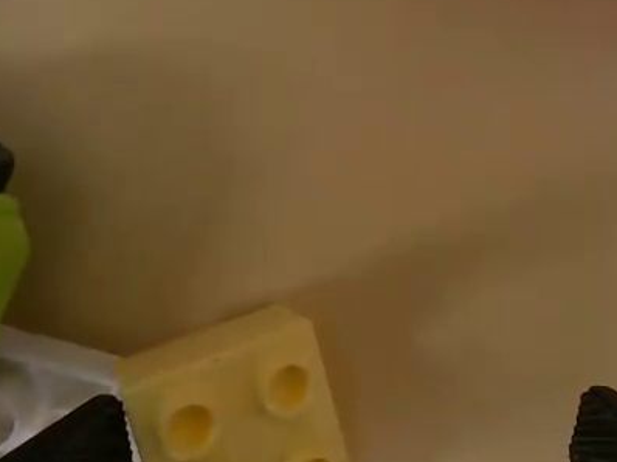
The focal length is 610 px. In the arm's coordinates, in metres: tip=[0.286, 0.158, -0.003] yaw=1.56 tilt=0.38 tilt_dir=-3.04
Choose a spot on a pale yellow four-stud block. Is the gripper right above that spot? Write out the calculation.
Pale yellow four-stud block: at (245, 433)
Going straight down, the gripper lands at: (358, 366)
Error right in the image ≈ -0.018 m
Error up in the image ≈ -0.003 m
Image right, in the arm's axes = (cos(yaw), sin(yaw)) = (cos(1.56), sin(1.56)) = (0.011, 1.000)
Image up, in the arm's axes = (-sin(yaw), cos(yaw)) = (-1.000, 0.011)
Move = error right × image right + error up × image up = -0.018 × (0.011, 1.000) + (-0.003) × (-1.000, 0.011) = (0.003, -0.018) m
Target = tip + move = (0.286, 0.158) + (0.003, -0.018) = (0.289, 0.140) m
Length of the move = √(0.003² + (-0.018)²) = 0.018 m
Lined up (within 0.02 m)? 0.018 < 0.02, so yes
